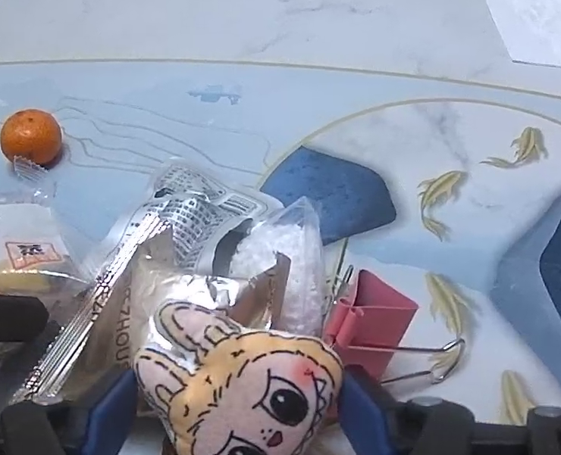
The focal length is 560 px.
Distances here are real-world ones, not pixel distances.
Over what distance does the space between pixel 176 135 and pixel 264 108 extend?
0.185 feet

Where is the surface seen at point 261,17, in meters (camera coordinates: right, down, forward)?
(-0.013, -0.166, 0.425)

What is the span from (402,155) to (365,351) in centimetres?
15.1

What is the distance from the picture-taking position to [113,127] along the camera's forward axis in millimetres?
339

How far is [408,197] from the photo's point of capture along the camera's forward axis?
0.283 metres

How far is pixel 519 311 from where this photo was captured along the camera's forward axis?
0.233 metres

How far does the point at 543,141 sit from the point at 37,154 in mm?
297

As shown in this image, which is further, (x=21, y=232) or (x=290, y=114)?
(x=290, y=114)

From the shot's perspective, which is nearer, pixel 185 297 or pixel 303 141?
pixel 185 297

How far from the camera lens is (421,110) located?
333mm

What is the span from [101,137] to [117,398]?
245mm

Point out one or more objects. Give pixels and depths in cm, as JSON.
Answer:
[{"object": "pink binder clip", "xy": [371, 322], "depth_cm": 17.8}]

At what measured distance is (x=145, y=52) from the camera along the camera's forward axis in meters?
0.401

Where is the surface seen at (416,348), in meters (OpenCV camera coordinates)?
(0.056, 0.049, 0.225)

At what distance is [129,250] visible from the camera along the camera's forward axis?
215 mm

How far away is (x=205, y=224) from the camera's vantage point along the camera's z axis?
0.821 feet

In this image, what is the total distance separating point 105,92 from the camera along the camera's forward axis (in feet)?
1.207

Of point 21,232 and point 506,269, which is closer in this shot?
point 21,232
